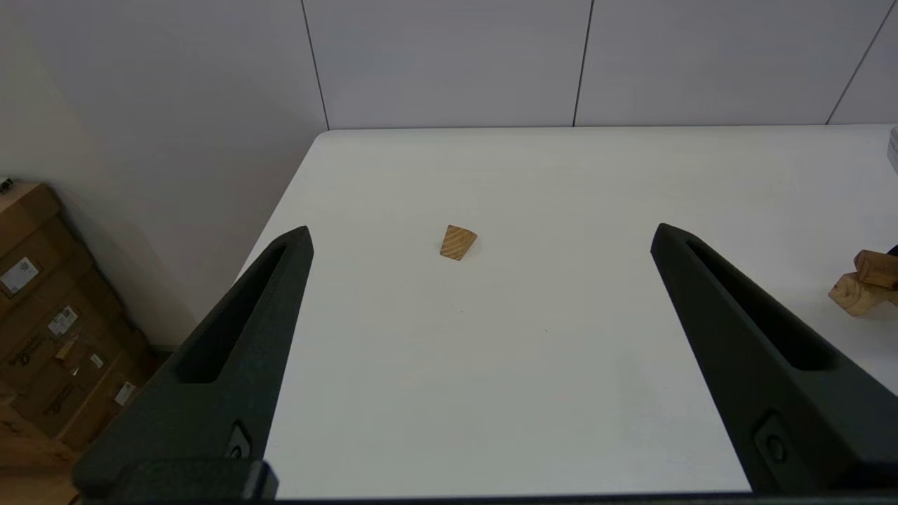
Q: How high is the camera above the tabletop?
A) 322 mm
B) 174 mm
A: A
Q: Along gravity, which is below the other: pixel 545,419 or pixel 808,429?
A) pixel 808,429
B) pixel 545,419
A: B
